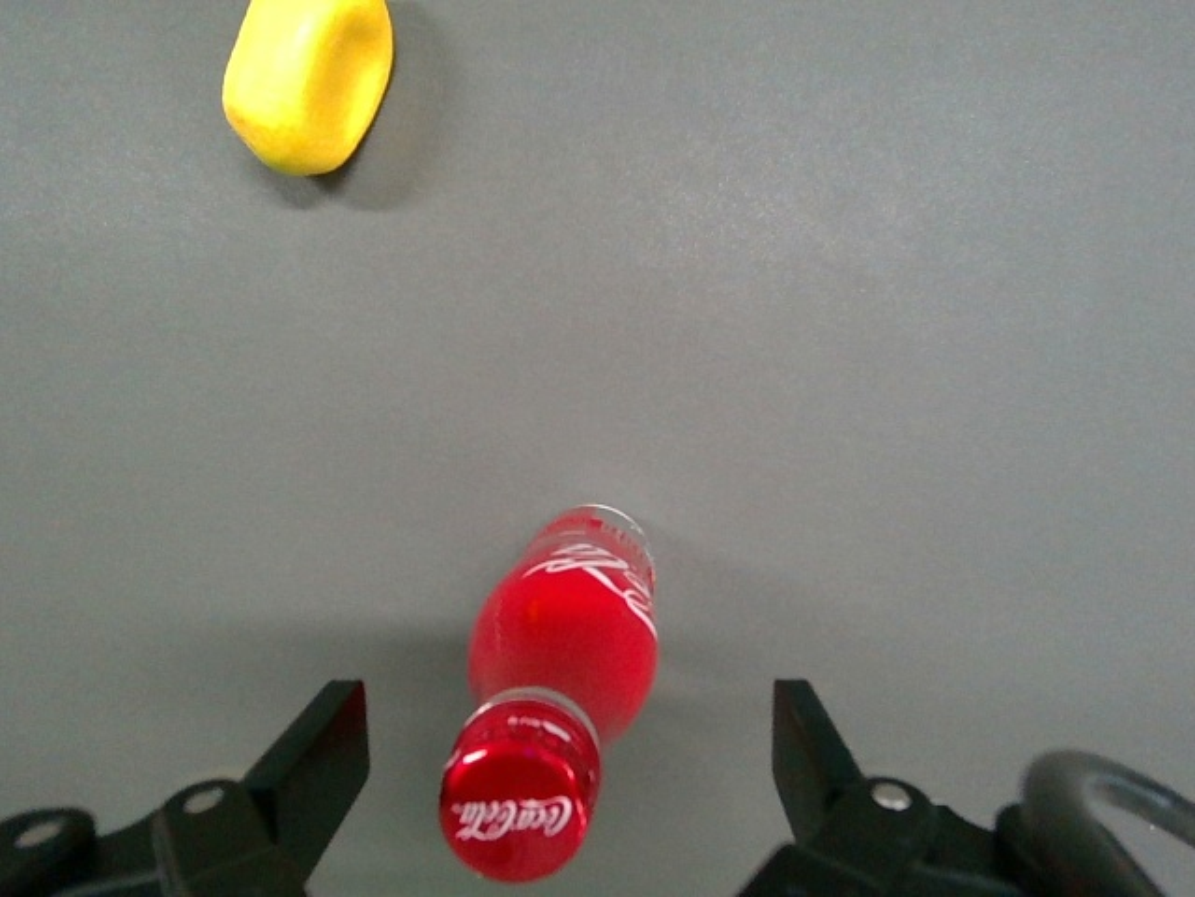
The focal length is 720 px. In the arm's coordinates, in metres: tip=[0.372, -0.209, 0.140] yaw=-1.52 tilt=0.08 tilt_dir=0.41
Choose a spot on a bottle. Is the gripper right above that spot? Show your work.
Bottle: pixel (555, 658)
Where the gripper would land: (560, 696)
Offset right in the image ≈ -0.001 m
Offset up in the image ≈ 0.009 m
Image right, in the arm's axes = (cos(yaw), sin(yaw)) = (cos(-1.52), sin(-1.52)) = (0.051, -0.999)
Image up, in the arm's axes = (-sin(yaw), cos(yaw)) = (0.999, 0.051)
Move = offset right · image right + offset up · image up = -0.001 · (0.051, -0.999) + 0.009 · (0.999, 0.051) = (0.009, 0.001) m
Target = tip + move = (0.372, -0.209) + (0.009, 0.001) = (0.381, -0.208) m
Distance to move = √(0.009² + 0.001²) = 0.009 m
Lined up (within 0.02 m)? 0.009 < 0.02, so yes
